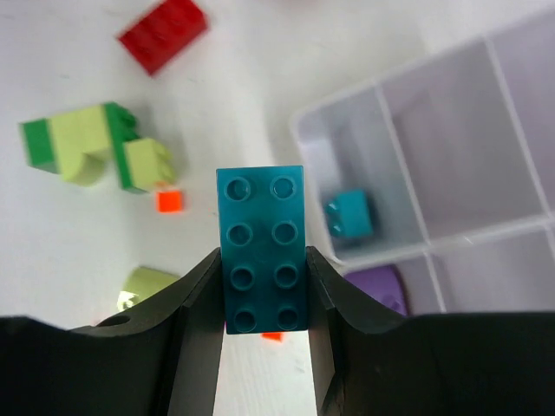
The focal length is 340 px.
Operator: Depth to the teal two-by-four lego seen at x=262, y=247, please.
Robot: Approx. 0.125 metres.
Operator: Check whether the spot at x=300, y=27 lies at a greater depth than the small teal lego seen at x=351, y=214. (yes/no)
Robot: Yes.
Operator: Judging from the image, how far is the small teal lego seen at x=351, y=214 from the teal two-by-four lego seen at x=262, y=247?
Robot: Approx. 0.124 metres.
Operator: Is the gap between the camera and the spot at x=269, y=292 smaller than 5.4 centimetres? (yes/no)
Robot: No.
